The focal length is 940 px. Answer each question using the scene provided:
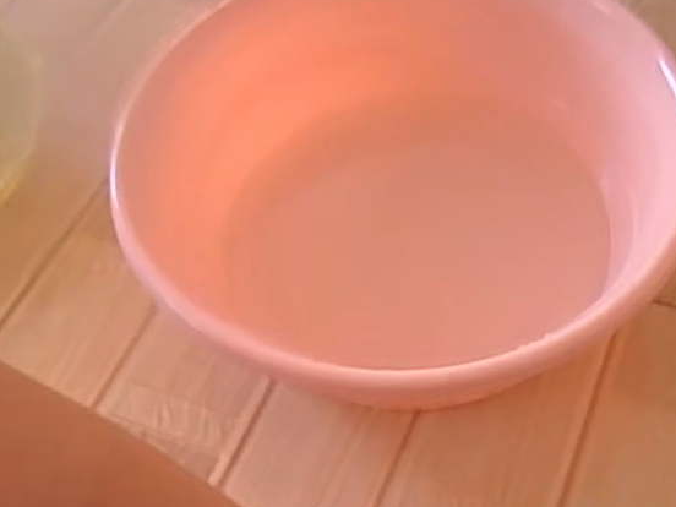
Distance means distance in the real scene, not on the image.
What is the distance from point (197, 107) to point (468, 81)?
20.4cm

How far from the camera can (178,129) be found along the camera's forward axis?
28.63 inches

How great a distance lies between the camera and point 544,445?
0.560 m

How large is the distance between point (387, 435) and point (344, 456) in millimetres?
33

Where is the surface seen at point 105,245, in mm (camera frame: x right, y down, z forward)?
(-182, -6, 767)

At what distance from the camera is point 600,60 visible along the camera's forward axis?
25.03 inches

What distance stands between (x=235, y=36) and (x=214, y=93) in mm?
45

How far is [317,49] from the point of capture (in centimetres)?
70.4

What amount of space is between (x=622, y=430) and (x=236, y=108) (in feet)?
1.205

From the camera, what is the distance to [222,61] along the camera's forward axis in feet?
2.348

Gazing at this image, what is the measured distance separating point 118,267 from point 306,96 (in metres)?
0.200

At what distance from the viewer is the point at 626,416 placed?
577 millimetres

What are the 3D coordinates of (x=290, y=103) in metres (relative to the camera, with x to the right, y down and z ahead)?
(-0.034, -0.112, 0.719)

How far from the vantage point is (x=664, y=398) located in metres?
0.582

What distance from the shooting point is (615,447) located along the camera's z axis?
1.858 feet

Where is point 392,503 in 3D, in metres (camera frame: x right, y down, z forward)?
(0.034, 0.156, 0.581)

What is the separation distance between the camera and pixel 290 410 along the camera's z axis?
641mm

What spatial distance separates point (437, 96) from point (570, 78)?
100mm
